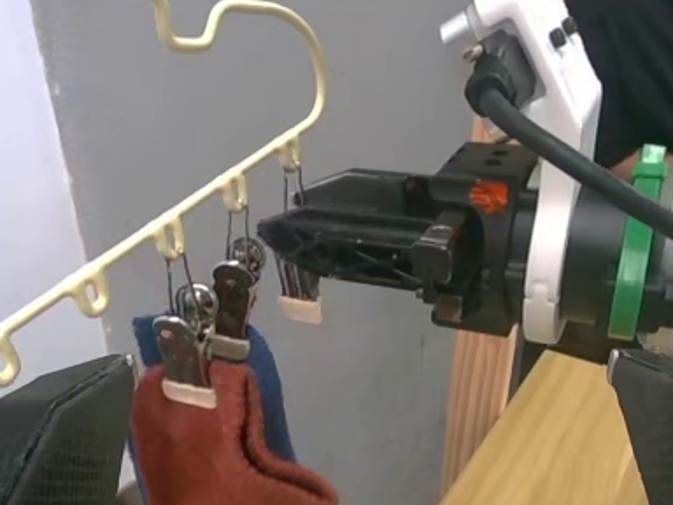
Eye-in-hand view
- Which is at a greater distance from the camera, the spot at column 18, row 409 or the spot at column 633, row 74? Reply in plain English.
- The spot at column 633, row 74 is the farther one.
- Which is at a greater distance from the camera, the spot at column 16, row 414 or the spot at column 41, row 190? Reply in plain English.
- The spot at column 41, row 190 is the farther one.
- Which is at a greater distance from the camera, the spot at column 640, row 377 or the spot at column 70, row 463? Reply in plain English.
- The spot at column 640, row 377 is the farther one.
- Tell me how far into the scene the spot at column 593, row 249 sits, measured from the camera. Reply in plain English.
- It's roughly 202 millimeters from the lens.
- how far apart the spot at column 70, row 463 and the spot at column 633, row 74
Reply in plain English.
- Looks like 1025 millimeters.
- What's the spatial distance between the spot at column 593, row 249 and the spot at column 640, row 377? Reply in plain English.
- The distance is about 110 millimeters.
